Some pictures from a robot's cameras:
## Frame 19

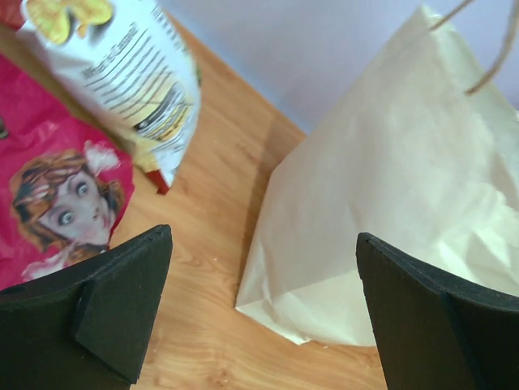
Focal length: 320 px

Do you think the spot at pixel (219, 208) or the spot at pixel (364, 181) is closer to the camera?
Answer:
spot at pixel (364, 181)
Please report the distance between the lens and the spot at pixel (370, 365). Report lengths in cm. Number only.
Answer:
51.5
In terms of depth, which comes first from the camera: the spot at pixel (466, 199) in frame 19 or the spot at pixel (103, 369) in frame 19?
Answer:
spot at pixel (103, 369) in frame 19
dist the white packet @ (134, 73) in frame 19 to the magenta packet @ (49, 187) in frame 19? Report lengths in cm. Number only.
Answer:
11.8
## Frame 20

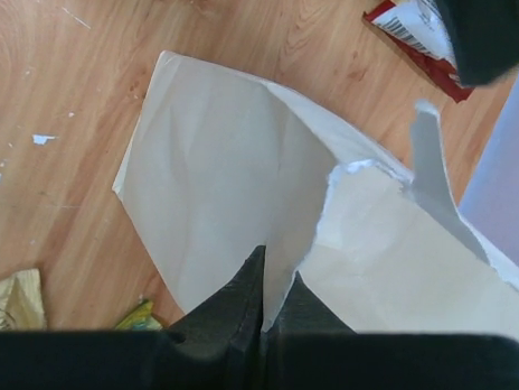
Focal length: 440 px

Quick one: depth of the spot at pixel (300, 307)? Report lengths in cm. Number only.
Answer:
9.1
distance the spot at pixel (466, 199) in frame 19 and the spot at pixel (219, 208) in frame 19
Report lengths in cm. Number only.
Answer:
28.1
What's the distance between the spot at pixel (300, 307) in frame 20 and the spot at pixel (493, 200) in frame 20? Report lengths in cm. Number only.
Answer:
54.8
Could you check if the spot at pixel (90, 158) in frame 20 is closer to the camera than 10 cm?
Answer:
No.
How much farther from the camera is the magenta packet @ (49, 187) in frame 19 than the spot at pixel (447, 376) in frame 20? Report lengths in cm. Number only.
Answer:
21.6
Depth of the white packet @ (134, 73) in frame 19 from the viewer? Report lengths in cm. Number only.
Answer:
27.4
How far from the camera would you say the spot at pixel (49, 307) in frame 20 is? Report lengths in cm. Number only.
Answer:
37.0
